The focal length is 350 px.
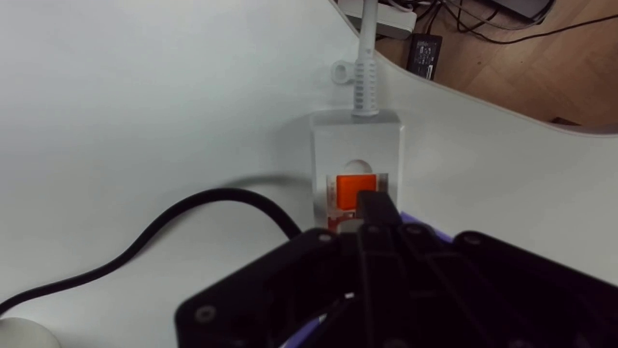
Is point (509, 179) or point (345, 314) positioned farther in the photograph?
point (509, 179)

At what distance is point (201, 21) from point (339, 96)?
0.089 metres

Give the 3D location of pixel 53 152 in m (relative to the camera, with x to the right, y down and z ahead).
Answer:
(-0.170, -0.015, 0.234)

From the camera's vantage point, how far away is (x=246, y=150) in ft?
0.755

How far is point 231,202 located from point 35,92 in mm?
137

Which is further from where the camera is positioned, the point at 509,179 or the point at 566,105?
the point at 566,105

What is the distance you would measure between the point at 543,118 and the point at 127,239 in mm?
1087

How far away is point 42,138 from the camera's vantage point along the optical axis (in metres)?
0.231

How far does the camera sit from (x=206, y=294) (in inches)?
3.63

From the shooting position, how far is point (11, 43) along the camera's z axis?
208 millimetres

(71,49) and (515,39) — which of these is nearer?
(71,49)

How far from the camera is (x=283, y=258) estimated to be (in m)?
0.107

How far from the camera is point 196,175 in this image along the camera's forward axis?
238 mm

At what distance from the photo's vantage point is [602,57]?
92.5 centimetres

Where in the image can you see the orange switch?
[352, 186]

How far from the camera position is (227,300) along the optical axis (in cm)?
9.0

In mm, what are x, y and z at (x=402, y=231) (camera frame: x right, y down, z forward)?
(33, 20, 127)

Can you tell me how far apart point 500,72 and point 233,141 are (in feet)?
3.086
